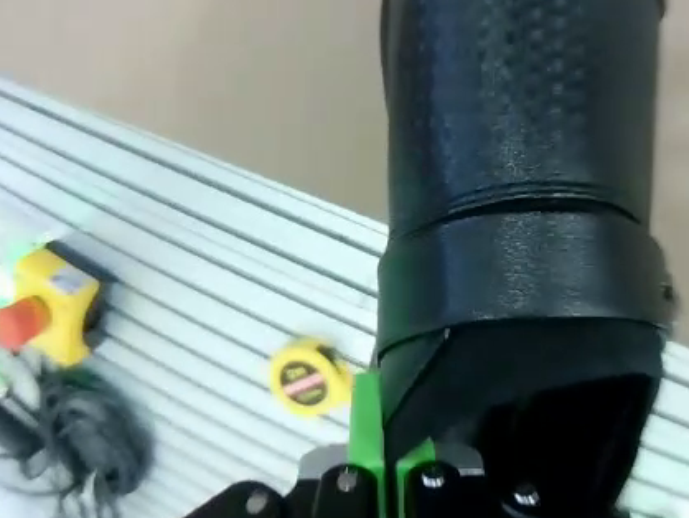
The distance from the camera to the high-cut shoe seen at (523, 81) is 0.12 m.
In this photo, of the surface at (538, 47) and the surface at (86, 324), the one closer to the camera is the surface at (538, 47).
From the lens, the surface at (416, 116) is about 0.13 m away.
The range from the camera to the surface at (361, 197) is 0.26 m.
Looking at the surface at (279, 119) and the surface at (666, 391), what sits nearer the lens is the surface at (279, 119).
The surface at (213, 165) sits 0.44 m from the camera.
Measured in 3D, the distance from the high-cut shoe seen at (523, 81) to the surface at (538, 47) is 0.01 m.
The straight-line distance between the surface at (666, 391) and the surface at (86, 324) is 0.48 m.
